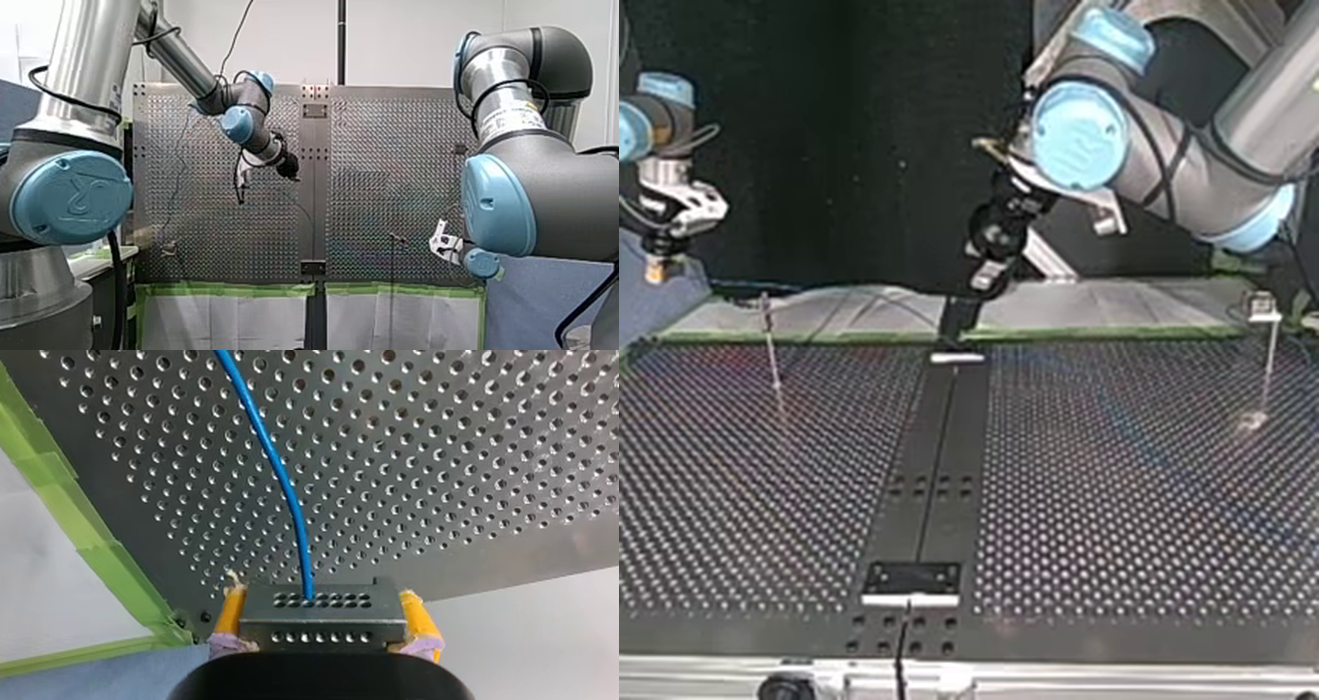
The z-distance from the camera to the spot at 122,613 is 0.468m.
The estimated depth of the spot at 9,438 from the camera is 0.341m.
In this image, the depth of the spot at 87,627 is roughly 0.485m.
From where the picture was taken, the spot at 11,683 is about 0.614m away.
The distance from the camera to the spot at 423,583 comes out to 0.421m.
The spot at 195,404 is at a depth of 0.319m.
